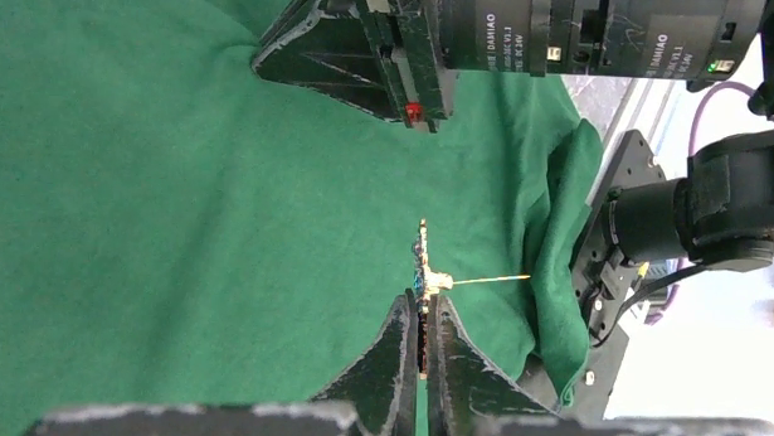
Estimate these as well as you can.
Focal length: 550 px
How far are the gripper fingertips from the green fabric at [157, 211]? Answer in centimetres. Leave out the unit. 14.4
